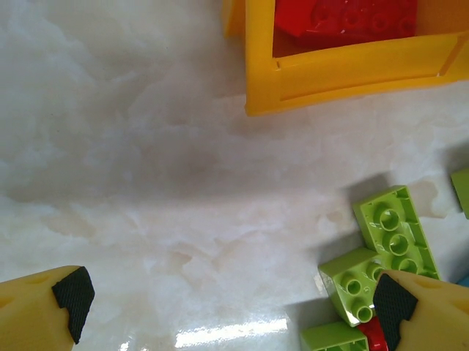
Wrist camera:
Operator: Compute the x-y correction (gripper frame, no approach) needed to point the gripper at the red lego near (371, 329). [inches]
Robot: The sideways and vertical offset from the gripper's axis to the red lego near (371, 329) is 3.0 in right and 2.8 in down.
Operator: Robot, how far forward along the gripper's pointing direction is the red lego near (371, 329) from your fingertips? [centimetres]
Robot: Depth-wise, along the approach, the red lego near (371, 329) lies in front of the fingers by 3.5 cm.
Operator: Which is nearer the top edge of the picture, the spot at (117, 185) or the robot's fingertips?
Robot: The spot at (117, 185) is nearer the top of the picture than the robot's fingertips.
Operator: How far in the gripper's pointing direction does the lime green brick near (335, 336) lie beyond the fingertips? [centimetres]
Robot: Moving straight along its axis, the tool tip reaches the level of the lime green brick near (335, 336) after 3.5 cm.
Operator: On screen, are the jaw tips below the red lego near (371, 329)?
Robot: No.
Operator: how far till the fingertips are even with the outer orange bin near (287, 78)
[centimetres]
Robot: To be level with the outer orange bin near (287, 78), the gripper must still advance 6.9 cm.
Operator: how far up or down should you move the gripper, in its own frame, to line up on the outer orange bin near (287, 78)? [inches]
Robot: In gripper coordinates, the vertical correction needed to align with the outer orange bin near (287, 78) is 2.2 in up.
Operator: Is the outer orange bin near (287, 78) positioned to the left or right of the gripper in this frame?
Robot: With the gripper as reference, the outer orange bin near (287, 78) sits to the right.
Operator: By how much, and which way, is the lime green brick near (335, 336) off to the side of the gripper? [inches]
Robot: The left/right gap between the gripper fingers and the lime green brick near (335, 336) measures 2.3 in right.
